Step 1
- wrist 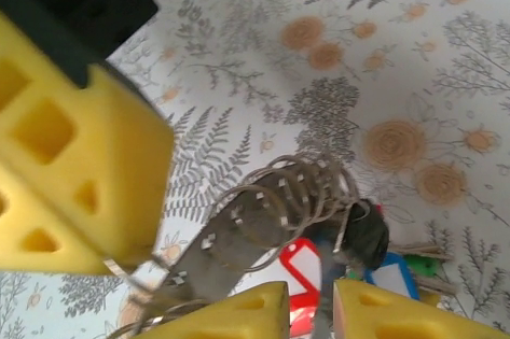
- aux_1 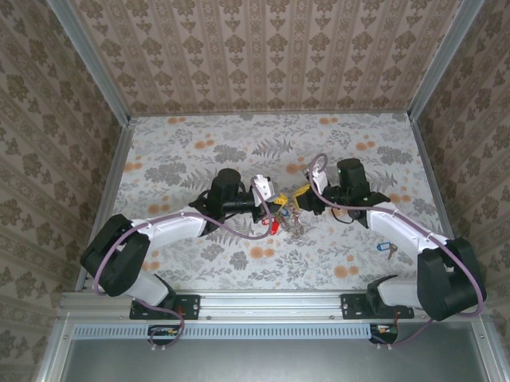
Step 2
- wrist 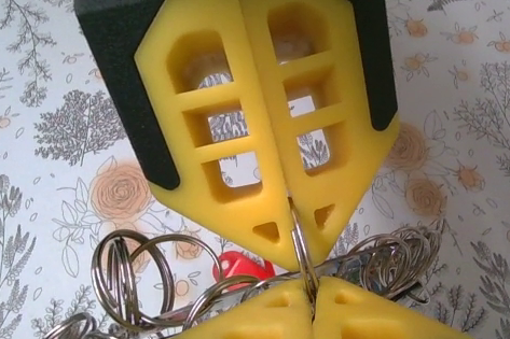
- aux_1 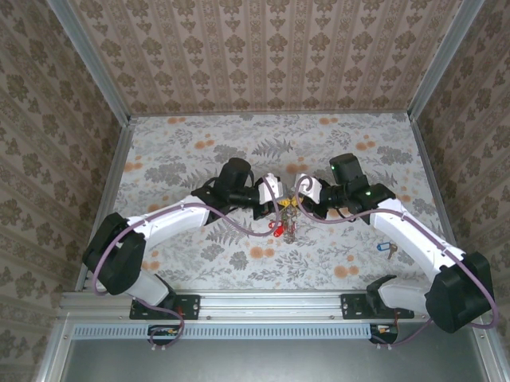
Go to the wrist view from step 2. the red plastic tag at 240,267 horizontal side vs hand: left
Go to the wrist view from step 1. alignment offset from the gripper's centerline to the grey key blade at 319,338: 0.007 metres to the right and 0.120 metres down
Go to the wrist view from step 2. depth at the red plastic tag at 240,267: 0.253 metres
